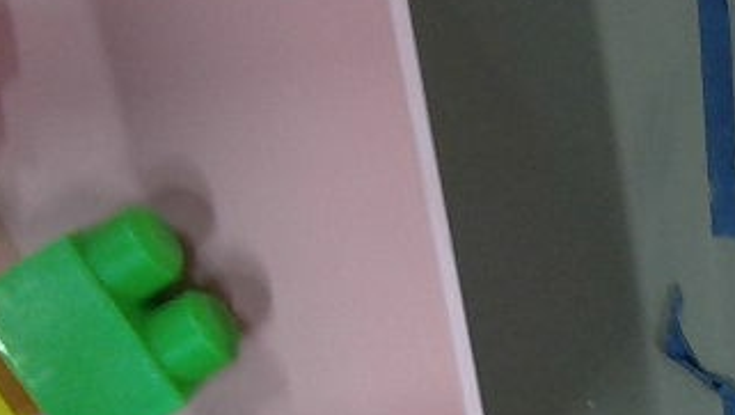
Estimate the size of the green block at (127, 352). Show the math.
Real size: about 6.1 cm
Edges: (52, 246), (171, 414)
Size in pixels = sqrt((171 - 52)^2 + (414 - 246)^2) = 206 px
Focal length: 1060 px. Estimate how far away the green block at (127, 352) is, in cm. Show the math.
Depth = focal length * real size / size in pixels = 1060 * 6.1 / 206 = 31.4 cm
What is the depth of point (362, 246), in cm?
34.9
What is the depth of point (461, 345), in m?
0.256
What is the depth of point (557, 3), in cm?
33.8
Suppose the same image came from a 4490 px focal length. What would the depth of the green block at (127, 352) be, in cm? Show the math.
Depth = focal length * real size / size in pixels = 4490 * 6.1 / 206 = 133.0 cm
